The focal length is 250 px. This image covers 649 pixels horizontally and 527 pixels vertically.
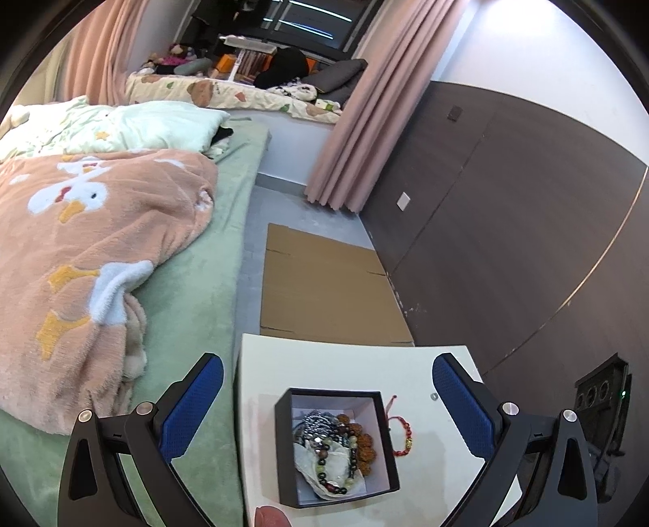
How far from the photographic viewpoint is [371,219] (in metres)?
1.686

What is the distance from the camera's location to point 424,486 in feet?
0.743

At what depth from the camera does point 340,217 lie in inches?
68.72

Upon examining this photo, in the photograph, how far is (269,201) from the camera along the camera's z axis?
1526 mm

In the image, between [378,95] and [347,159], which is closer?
[378,95]

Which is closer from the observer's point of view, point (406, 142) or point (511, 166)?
point (511, 166)

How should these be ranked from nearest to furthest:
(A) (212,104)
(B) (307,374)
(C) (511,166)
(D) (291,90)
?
(B) (307,374) < (C) (511,166) < (A) (212,104) < (D) (291,90)

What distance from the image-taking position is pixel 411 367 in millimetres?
376

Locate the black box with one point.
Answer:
(284, 446)

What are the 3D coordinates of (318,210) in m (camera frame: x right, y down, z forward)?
(-0.058, -0.495, 1.687)

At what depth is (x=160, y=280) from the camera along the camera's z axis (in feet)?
0.988

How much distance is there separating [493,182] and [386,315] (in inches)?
30.62

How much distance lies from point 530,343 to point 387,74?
1.497 m

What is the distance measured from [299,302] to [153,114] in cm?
89.9

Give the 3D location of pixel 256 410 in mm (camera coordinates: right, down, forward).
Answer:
(-77, 140, 240)

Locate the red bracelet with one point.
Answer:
[402, 434]

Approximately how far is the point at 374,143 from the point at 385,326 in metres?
1.146

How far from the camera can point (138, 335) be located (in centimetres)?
21.4

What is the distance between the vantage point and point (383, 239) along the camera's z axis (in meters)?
1.499
